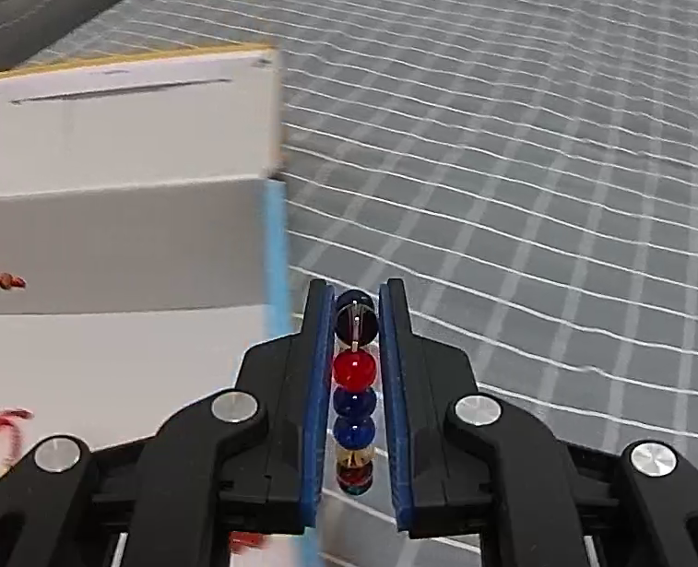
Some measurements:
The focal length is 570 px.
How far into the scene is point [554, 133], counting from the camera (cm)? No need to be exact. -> 57
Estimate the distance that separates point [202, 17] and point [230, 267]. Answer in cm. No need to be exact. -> 60
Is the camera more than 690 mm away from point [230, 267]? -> no
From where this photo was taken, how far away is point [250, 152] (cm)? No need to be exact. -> 55
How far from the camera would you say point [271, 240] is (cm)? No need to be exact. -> 30
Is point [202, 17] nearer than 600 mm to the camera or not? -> no
